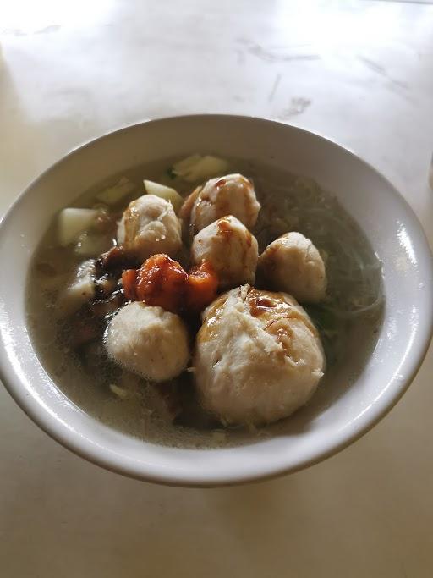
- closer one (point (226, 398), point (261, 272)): point (226, 398)
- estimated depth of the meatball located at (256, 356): 29.5 cm
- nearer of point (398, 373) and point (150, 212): point (398, 373)
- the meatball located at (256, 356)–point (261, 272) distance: 6.1 cm
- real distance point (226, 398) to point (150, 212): 9.7 cm
